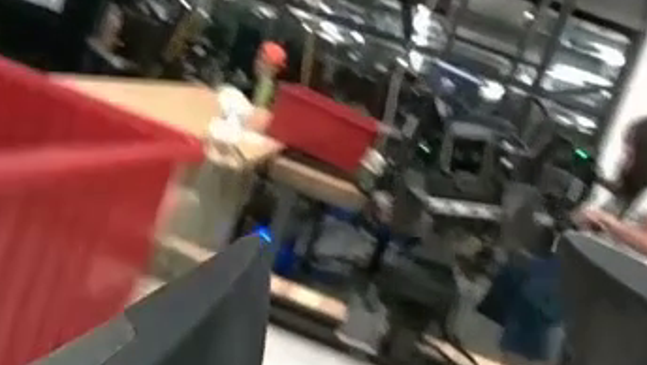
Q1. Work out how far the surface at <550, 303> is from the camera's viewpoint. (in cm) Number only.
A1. 252.8

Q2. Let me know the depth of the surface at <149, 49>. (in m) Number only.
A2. 4.569

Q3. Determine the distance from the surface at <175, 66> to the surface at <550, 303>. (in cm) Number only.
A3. 325.7

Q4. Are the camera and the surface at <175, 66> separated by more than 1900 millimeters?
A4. Yes

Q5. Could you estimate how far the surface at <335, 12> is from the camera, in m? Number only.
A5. 5.052

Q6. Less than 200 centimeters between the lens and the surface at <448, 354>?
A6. Yes

